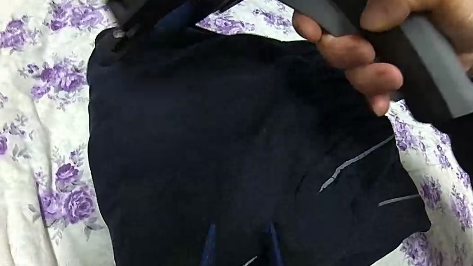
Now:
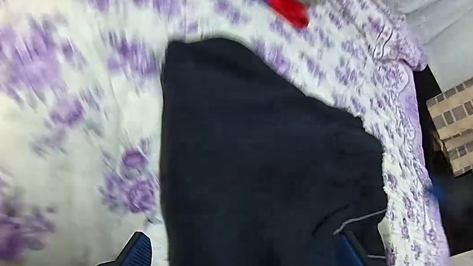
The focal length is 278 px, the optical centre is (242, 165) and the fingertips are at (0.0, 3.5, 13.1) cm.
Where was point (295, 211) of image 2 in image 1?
[262, 177]
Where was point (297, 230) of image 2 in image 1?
[271, 198]
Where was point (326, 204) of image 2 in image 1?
[300, 157]
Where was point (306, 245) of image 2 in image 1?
[290, 211]
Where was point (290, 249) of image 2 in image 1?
[269, 220]
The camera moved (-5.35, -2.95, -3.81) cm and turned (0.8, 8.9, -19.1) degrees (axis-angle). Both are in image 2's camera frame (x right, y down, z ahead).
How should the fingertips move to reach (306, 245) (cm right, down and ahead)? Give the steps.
Same point in image 1: (290, 211)
Lens distortion: small
With the camera's turn undone = (290, 211) rotated by (-0.8, -8.9, 19.1) degrees = (229, 220)
Shift in x = 229 - 306 = -77 px
Pixels from centre = 229 - 242 = -13 px
Depth = (focal length * move right - pixels from centre * move ahead) / shift = (278 * (-5.35) - (-13) * (-3.81)) / (-77) = (-1487.3 - 49.53) / (-77) = -1536.83 / (-77) = 20.0 cm
Right of the camera: about 4.9 cm
Down from the camera: about 6.1 cm
From the fingertips = (right, down, depth) - fingertips = (4.9, 6.1, 20.0) - (0.0, 3.5, 13.1) = (4.9, 2.6, 6.9) cm
Would closing now pinch that exact spot? no
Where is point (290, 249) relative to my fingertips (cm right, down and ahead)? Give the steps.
Same point in image 1: (269, 220)
Lens distortion: small
With the camera's turn undone = (269, 220) rotated by (-0.8, -8.9, 19.1) degrees = (206, 223)
Shift in x = 206 - 290 = -84 px
Pixels from centre = 206 - 242 = -36 px
Depth = (focal length * move right - pixels from centre * move ahead) / shift = (278 * (-5.35) - (-36) * (-3.81)) / (-84) = (-1487.3 - 137.16) / (-84) = -1624.46 / (-84) = 19.3 cm
Right of the camera: about 3.5 cm
Down from the camera: about 6.1 cm
From the fingertips = (right, down, depth) - fingertips = (3.5, 6.1, 19.3) - (0.0, 3.5, 13.1) = (3.5, 2.6, 6.2) cm
Would closing now pinch that exact spot? no
